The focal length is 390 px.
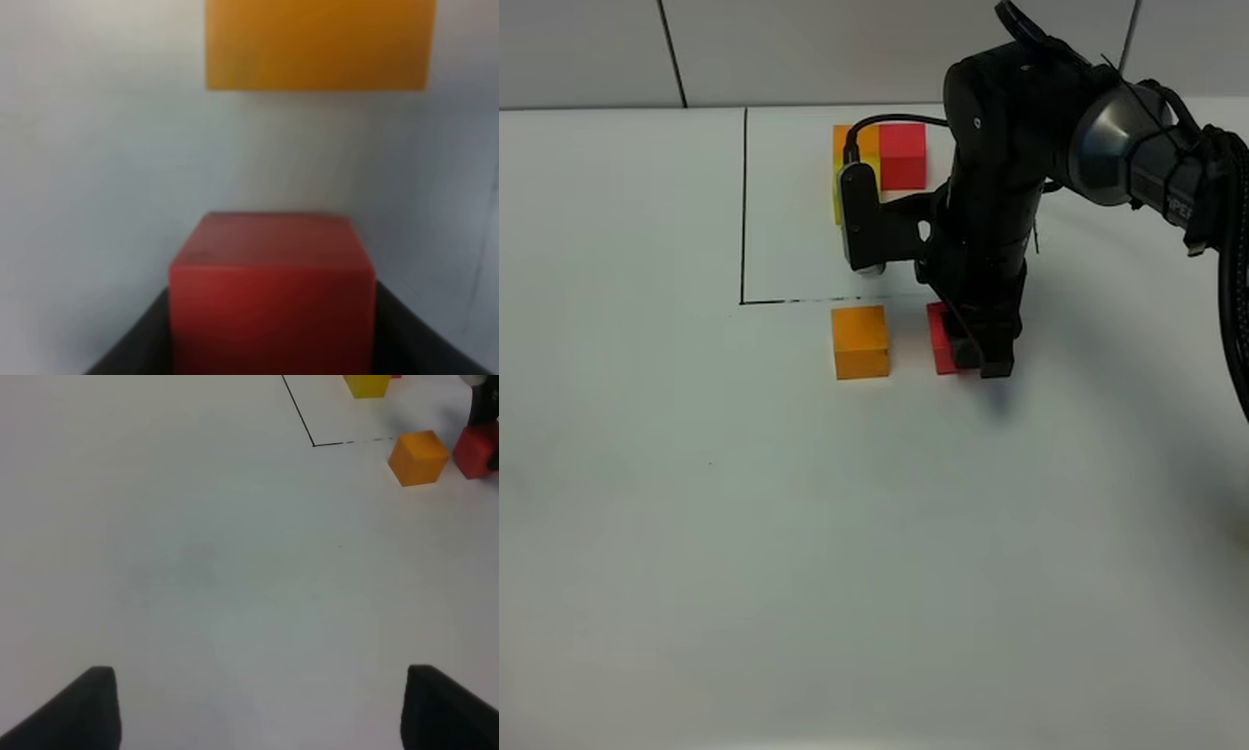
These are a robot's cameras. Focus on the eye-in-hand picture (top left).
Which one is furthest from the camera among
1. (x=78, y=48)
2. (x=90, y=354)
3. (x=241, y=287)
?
(x=90, y=354)

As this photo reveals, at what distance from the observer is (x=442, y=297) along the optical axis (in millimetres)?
154

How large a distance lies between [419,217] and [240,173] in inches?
2.70

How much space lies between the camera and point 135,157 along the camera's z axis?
0.469 feet

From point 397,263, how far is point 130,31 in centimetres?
12.7

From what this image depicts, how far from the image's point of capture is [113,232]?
151 mm

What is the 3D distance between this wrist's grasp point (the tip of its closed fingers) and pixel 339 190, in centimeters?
5.2

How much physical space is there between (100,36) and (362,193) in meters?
0.105

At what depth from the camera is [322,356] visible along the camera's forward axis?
0.257ft

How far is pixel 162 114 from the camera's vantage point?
13.8cm

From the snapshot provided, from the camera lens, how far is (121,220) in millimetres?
150

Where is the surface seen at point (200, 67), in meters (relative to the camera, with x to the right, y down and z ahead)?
(-0.017, -0.036, 0.133)

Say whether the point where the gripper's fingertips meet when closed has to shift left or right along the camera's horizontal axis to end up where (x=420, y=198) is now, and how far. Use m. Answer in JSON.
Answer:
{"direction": "right", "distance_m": 0.058}

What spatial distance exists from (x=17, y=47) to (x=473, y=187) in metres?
0.164

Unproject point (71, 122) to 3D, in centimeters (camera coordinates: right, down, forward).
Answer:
(-6.3, -1.8, 13.8)

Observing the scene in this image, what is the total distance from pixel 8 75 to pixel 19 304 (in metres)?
0.090

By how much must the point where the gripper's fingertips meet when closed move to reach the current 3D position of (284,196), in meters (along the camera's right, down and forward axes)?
(0.008, -0.031, 0.031)

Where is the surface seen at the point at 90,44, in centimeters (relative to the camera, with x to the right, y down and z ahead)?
(-5.2, -4.3, 12.9)

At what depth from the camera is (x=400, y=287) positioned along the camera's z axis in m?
0.153

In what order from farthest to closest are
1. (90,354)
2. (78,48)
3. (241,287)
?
(90,354) → (78,48) → (241,287)

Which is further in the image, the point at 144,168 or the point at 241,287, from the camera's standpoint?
the point at 144,168

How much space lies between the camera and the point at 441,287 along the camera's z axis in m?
0.153

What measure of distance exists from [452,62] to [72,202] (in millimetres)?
142

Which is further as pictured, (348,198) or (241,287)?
(348,198)

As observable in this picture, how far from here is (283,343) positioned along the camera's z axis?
9.5 centimetres

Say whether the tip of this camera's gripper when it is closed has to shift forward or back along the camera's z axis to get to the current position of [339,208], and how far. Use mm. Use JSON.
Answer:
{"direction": "forward", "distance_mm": 29}
